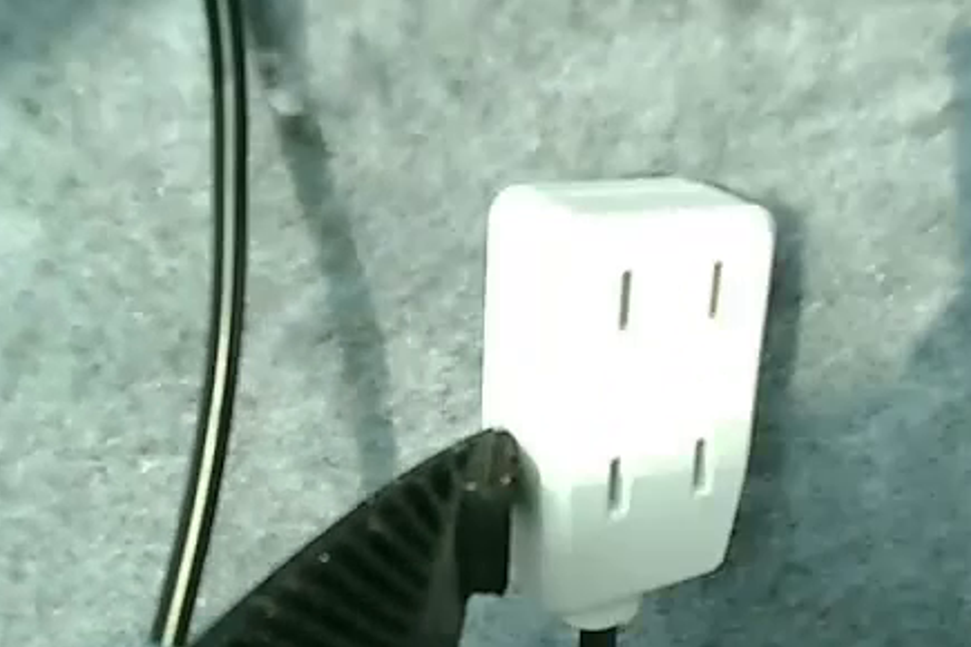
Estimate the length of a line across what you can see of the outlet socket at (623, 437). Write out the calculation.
Real size ≈ 5.5 cm
Edge pixels: (619, 622), (631, 178)
Size in pixels = √((631 - 619)² + (622 - 178)²) = 444 px
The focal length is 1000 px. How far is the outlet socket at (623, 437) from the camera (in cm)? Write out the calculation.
Distance from the camera = focal length · real size / size in pixels = 1000 · 5.5 / 444 = 12.4 cm
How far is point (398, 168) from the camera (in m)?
0.127
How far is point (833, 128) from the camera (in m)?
0.124
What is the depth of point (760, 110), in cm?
12.3
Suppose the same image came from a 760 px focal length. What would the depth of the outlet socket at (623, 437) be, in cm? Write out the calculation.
Distance from the camera = focal length · real size / size in pixels = 760 · 5.5 / 444 = 9.4 cm
